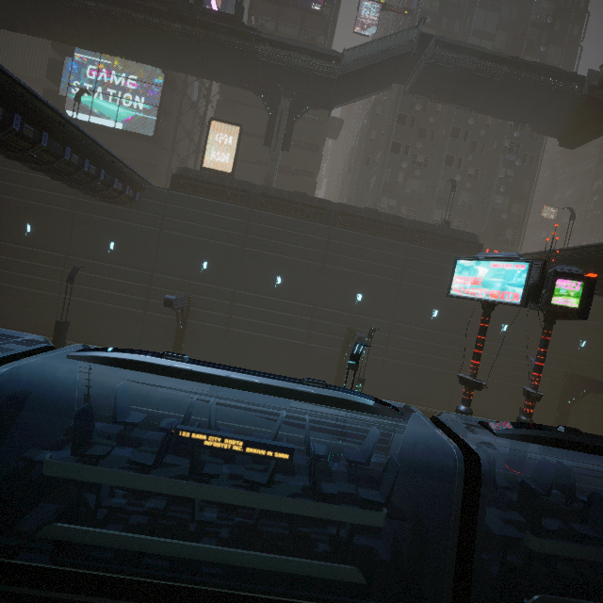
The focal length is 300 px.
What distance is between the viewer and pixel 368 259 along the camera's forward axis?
22.5 m

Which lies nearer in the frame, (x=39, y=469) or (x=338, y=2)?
(x=39, y=469)

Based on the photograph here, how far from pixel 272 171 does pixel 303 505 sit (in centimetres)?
2424

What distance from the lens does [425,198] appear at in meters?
33.3

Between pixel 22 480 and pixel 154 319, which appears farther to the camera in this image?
pixel 154 319

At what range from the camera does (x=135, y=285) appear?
850 inches

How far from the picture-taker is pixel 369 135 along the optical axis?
3619 centimetres

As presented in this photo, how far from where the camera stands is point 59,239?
21328 mm

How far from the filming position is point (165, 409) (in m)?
14.5

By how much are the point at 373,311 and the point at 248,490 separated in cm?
1882

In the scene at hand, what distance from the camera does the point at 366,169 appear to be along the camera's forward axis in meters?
36.4

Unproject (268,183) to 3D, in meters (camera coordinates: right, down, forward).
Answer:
(-2.73, -9.66, 24.64)

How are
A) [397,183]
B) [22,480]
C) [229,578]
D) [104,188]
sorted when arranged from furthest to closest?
[397,183] → [104,188] → [22,480] → [229,578]

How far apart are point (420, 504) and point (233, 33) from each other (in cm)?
2896

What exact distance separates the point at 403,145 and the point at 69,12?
97.9ft

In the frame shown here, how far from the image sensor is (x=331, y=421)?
55.8 feet

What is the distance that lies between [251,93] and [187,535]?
36946 mm

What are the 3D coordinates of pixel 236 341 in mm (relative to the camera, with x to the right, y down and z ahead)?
(-4866, 2976, 22406)

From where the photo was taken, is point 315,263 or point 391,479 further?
point 315,263

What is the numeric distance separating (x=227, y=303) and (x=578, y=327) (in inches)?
1075

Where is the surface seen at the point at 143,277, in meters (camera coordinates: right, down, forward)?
(-11.29, -1.72, 21.58)

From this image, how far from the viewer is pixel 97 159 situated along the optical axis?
15.9m

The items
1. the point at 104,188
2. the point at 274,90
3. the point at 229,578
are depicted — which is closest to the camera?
the point at 229,578
